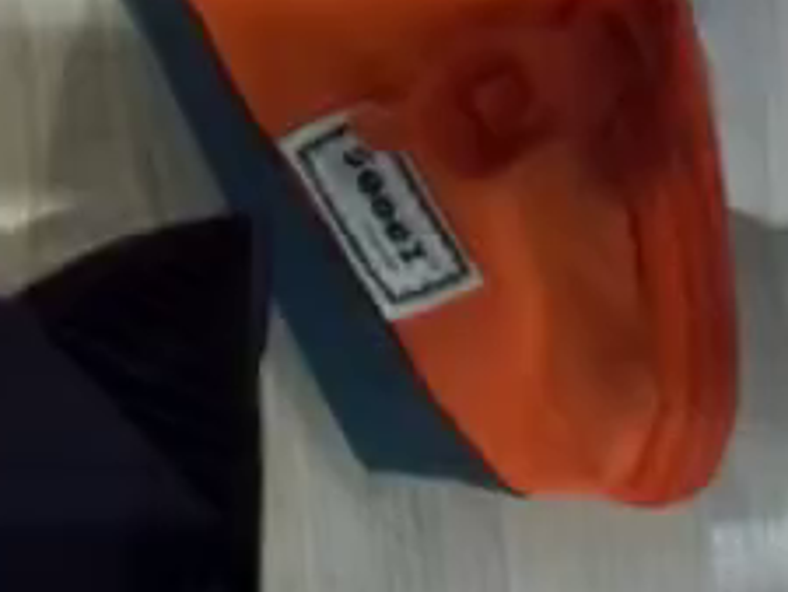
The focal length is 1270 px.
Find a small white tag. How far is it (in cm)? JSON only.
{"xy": [376, 204], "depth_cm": 20.9}
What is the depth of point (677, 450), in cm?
19.8
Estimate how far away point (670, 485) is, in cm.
20.3
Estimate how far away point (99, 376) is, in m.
0.152
